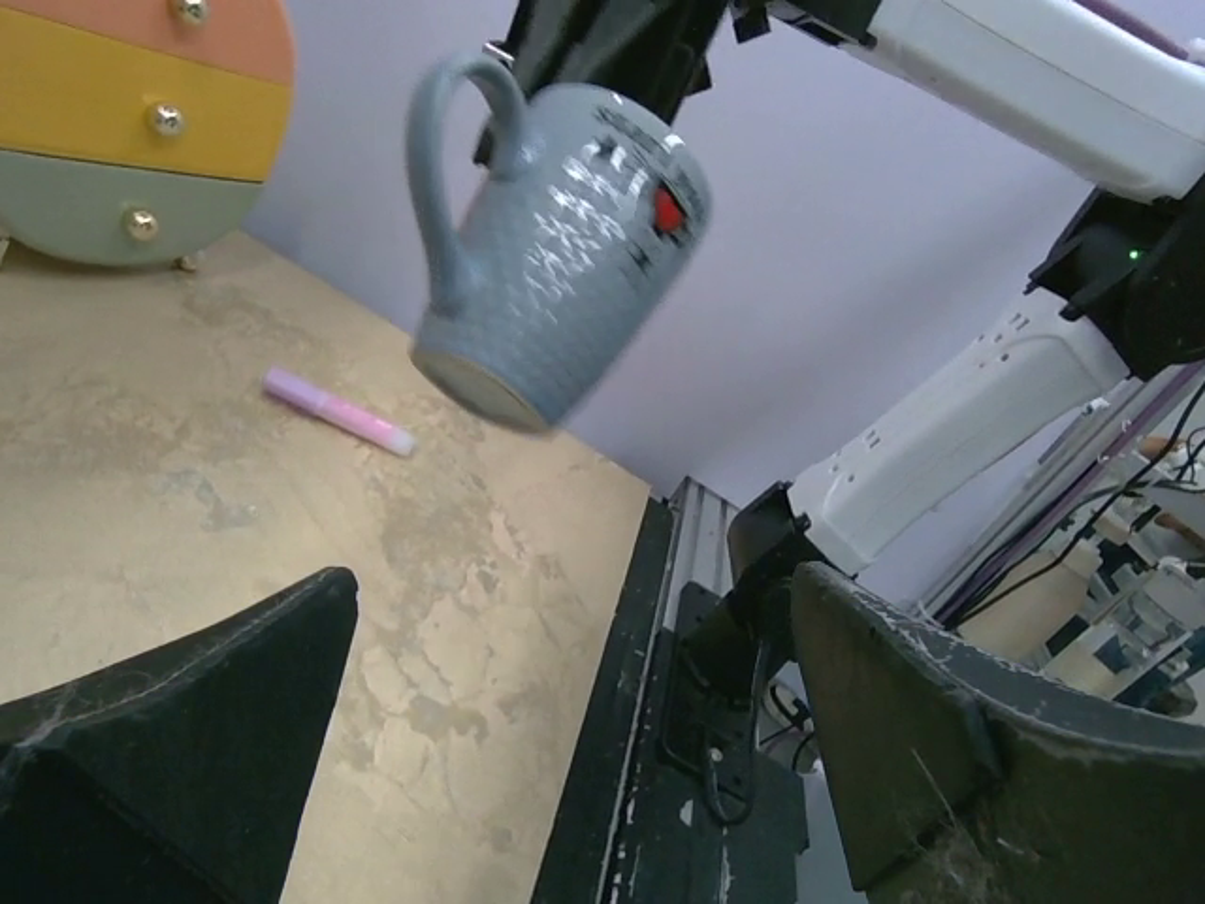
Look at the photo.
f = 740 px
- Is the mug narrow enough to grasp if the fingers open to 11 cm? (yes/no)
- yes
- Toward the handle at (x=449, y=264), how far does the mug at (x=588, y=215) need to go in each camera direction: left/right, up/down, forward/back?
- 3.7 cm to the left, then 1.5 cm down, then 0.7 cm back
